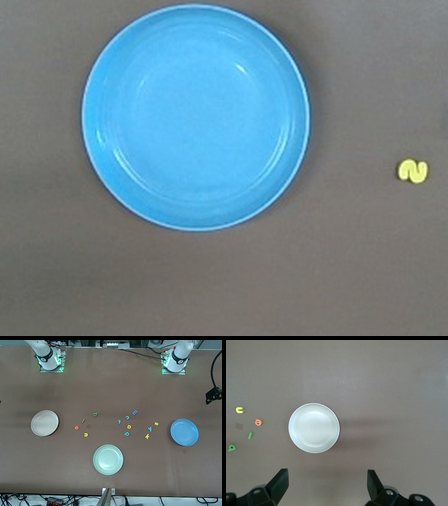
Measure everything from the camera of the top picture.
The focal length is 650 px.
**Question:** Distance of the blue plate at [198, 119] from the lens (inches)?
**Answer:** 22.8 inches

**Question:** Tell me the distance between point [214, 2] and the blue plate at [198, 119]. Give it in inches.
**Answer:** 4.1 inches

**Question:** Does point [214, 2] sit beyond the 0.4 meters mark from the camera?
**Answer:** yes

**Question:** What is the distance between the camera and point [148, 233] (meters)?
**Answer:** 0.605 meters

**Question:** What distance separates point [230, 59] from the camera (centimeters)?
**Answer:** 56.6 centimeters

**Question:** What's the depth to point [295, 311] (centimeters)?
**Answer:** 61.2 centimeters

